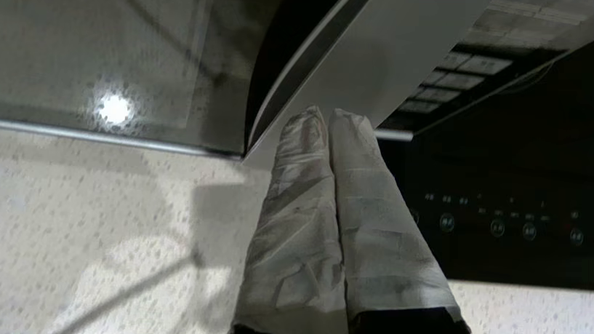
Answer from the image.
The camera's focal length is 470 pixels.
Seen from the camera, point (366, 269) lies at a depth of 3 inches.
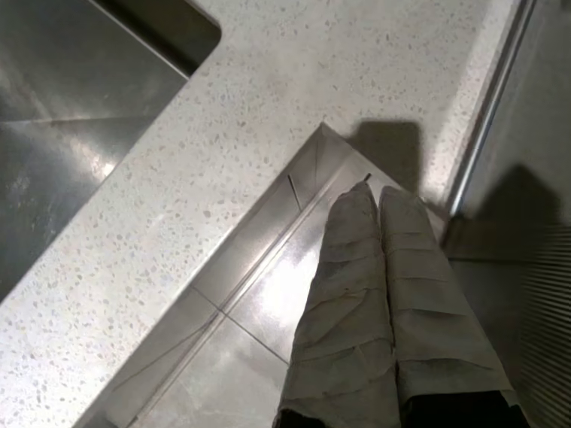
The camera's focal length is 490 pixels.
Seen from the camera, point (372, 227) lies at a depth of 4 inches.
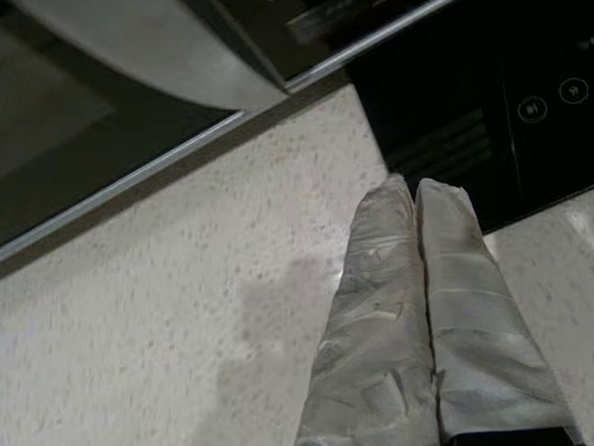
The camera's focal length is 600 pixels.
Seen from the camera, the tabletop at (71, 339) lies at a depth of 13 inches.
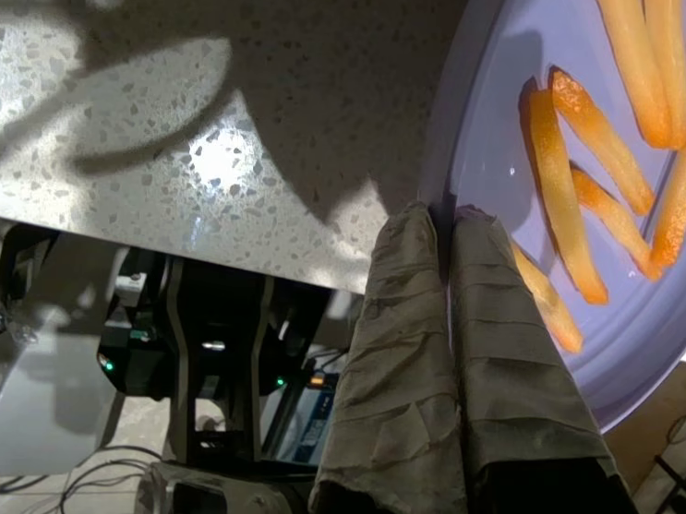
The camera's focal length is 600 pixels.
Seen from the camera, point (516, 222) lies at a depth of 7 inches.
